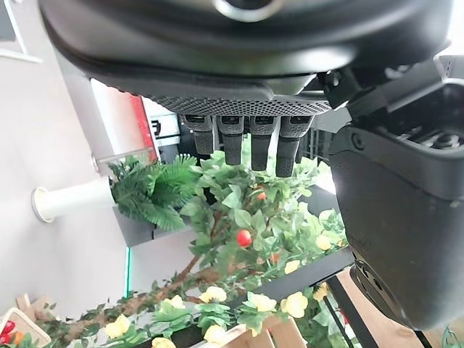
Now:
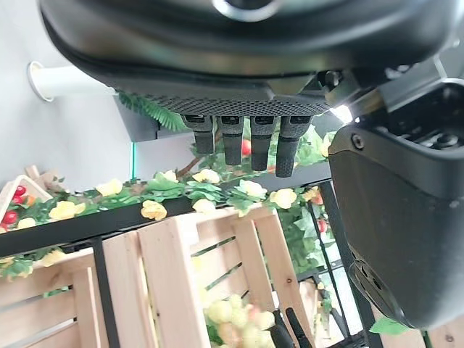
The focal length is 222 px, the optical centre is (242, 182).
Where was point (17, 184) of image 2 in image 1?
[7, 319]
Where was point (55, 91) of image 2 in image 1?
[56, 212]
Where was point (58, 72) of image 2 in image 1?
[61, 193]
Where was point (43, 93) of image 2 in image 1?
[43, 215]
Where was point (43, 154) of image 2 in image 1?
[36, 279]
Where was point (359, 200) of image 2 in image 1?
on the gripper
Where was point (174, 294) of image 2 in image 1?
out of view
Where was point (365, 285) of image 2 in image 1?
on the gripper
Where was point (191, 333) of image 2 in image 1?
out of view
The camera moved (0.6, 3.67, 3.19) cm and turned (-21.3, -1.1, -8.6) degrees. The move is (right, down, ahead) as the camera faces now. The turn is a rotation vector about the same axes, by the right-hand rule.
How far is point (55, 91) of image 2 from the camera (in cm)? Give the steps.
Same point in image 1: (56, 212)
Lens distortion: small
With the camera's turn undone = (56, 212) rotated by (21.3, 1.1, 8.6) degrees = (59, 100)
Parallax in y = 100 - 91 = 9 px, too small to triangulate
Depth ≈ 131.0 cm
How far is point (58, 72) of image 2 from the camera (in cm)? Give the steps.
Same point in image 1: (61, 193)
Lens distortion: small
With the camera's turn undone = (61, 193) rotated by (21.3, 1.1, 8.6) degrees = (61, 79)
Parallax in y = 79 - 72 = 7 px, too small to triangulate
Depth ≈ 129.3 cm
